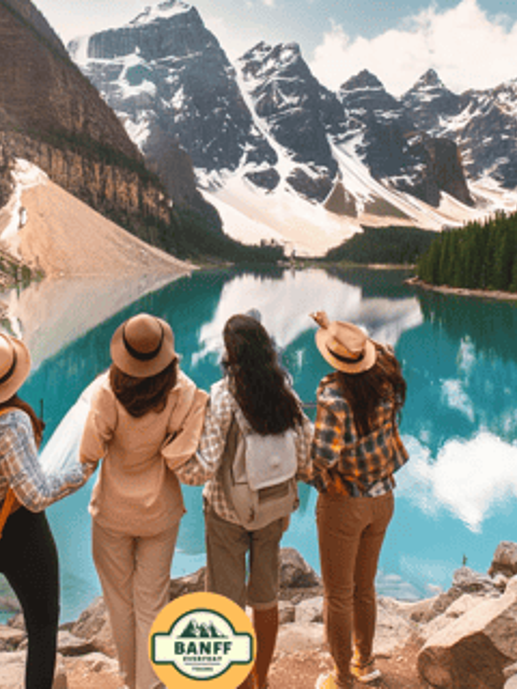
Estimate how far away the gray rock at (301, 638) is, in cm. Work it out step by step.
Edge pixels: (276, 641), (325, 636)
Real size ~ 35.0 cm
Size in the image = sqrt((325 - 276)**2 + (641 - 636)**2) = 49 px
Focal length ~ 580 px
Depth = focal length * real size / size in the image = 580 * 35.0 / 49 = 414.3 cm
